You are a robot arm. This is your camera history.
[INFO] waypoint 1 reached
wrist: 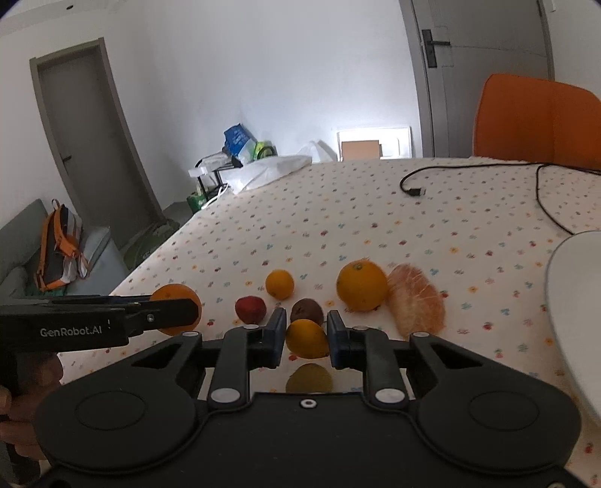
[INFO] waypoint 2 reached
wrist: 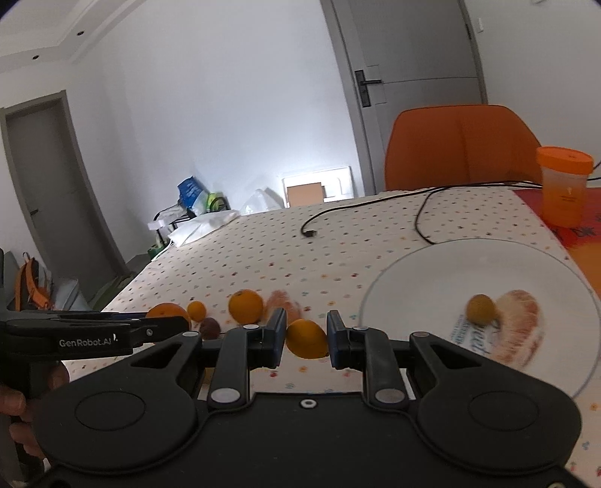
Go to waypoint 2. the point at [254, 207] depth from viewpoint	1.7 m
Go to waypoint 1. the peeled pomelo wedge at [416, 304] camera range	0.2 m
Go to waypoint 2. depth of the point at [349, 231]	0.4 m
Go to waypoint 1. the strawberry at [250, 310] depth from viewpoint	0.2 m
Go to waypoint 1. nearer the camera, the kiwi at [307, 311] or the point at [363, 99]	The kiwi at [307, 311]
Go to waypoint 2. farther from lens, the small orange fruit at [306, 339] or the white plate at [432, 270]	The white plate
